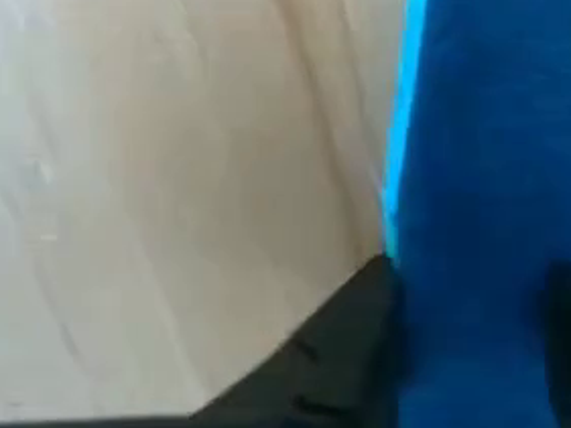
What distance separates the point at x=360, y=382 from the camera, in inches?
2.6
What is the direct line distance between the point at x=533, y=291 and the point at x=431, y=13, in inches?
1.7
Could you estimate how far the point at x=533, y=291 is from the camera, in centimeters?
9.5
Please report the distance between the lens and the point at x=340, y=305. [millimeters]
87
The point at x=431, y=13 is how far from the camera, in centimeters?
8.0
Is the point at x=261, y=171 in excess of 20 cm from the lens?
No.
